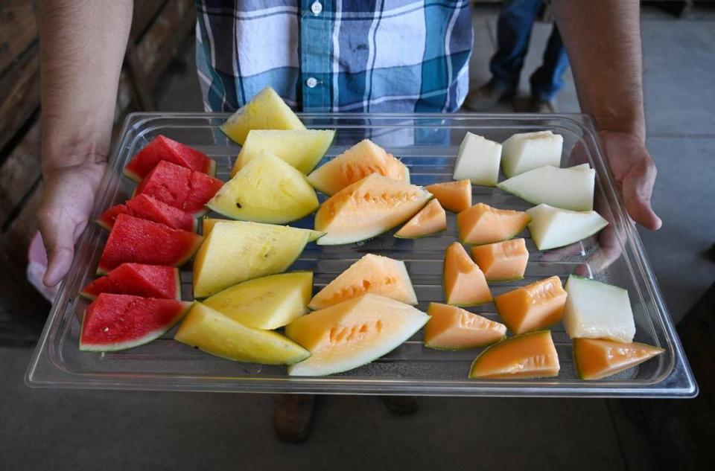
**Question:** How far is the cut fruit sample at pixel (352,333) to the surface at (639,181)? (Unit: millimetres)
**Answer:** Best guess: 308 mm.

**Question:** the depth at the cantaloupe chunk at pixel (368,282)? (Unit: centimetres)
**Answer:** It's about 67.8 cm away.

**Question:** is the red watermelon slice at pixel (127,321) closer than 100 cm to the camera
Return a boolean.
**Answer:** True

